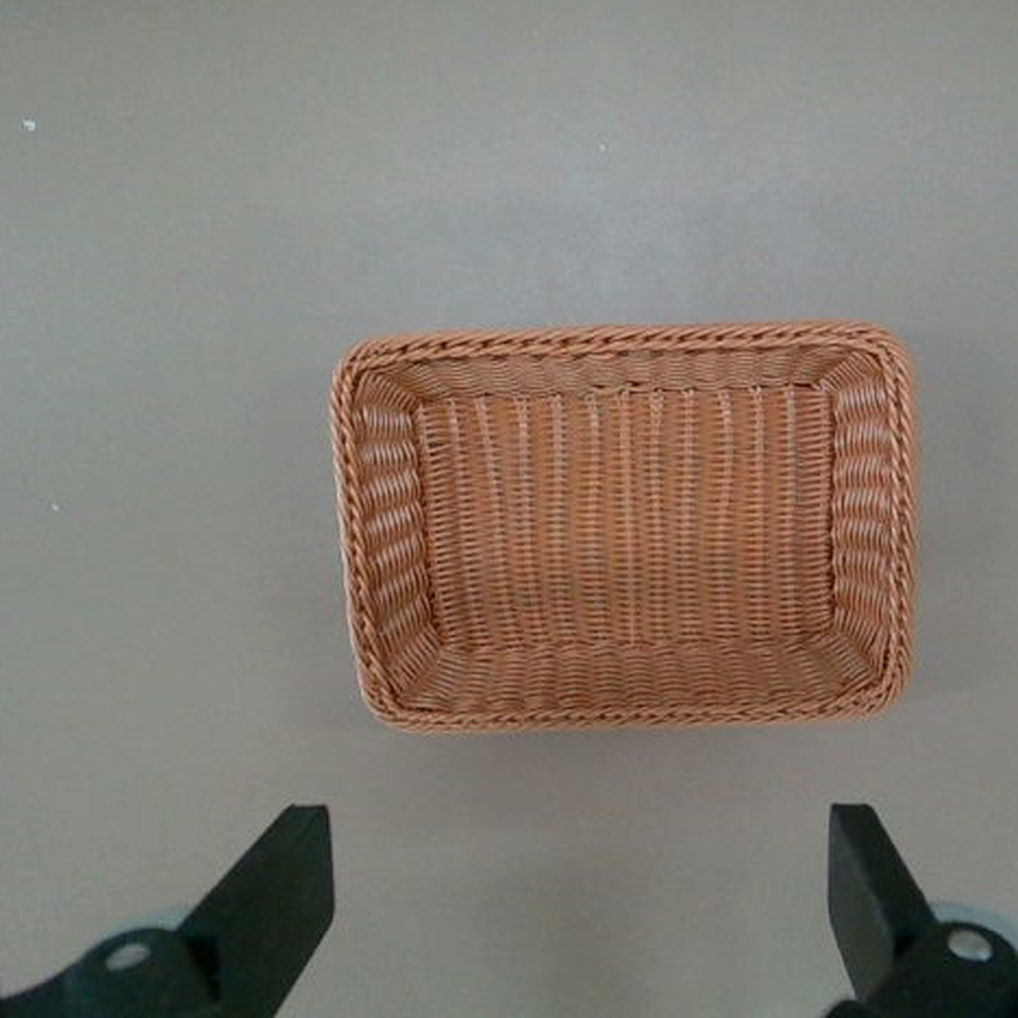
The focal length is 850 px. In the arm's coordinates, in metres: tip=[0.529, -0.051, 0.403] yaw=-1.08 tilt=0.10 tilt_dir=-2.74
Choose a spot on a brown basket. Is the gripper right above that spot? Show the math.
Brown basket: pixel (612, 527)
Where the gripper would land: (624, 488)
Offset right in the image ~ -0.009 m
Offset up in the image ~ -0.026 m
Image right, in the arm's axes = (cos(yaw), sin(yaw)) = (cos(-1.08), sin(-1.08)) = (0.471, -0.882)
Image up, in the arm's axes = (-sin(yaw), cos(yaw)) = (0.882, 0.471)
Move = offset right * image right + offset up * image up = -0.009 * (0.471, -0.882) + (-0.026) * (0.882, 0.471) = (-0.027, -0.004) m
Goal = tip + move = (0.529, -0.051) + (-0.027, -0.004) = (0.502, -0.055) m
Length of the move = sqrt((-0.027)**2 + (-0.004)**2) = 0.027 m
Lined up (within 0.02 m)? 0.027 >= 0.02, so no
